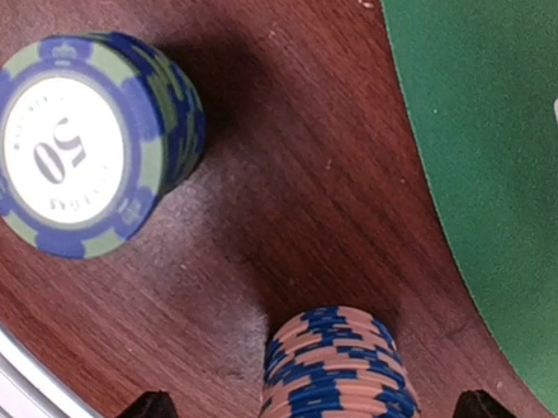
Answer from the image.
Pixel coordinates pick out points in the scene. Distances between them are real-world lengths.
Now find how far pixel (20, 414) is from pixel (28, 172).
=> 5.3 in
What's the range from the camera to pixel (20, 414)?
=> 5.7 in
Of the two, pixel (350, 252) and pixel (48, 381), which one is farther back?
=> Pixel (48, 381)
Pixel (237, 402) from pixel (268, 397), distance?
=> 1.9 in
Is pixel (28, 172) farther from the camera than pixel (268, 397), or is it the other way around?
=> Pixel (268, 397)
How much distance separates the camera from pixel (334, 248)?
=> 4.6 in
Distance of pixel (237, 402) from the lens?
=> 5.3 in
